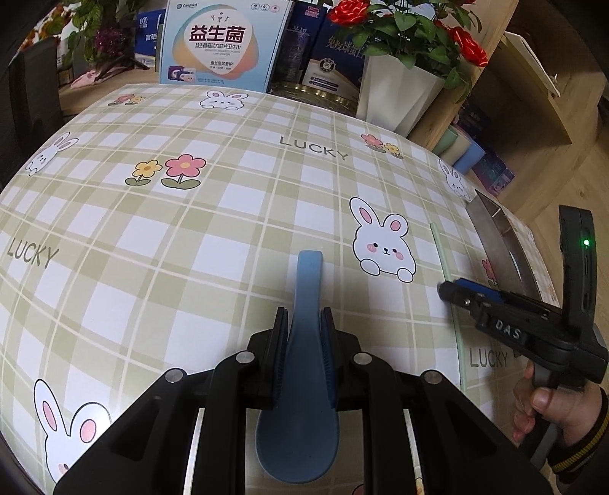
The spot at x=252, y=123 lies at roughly 28.0 cm from the camera.
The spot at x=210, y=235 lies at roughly 16.5 cm from the camera.
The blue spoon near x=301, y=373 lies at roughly 9.7 cm from the camera.
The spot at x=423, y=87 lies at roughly 30.6 cm from the camera.
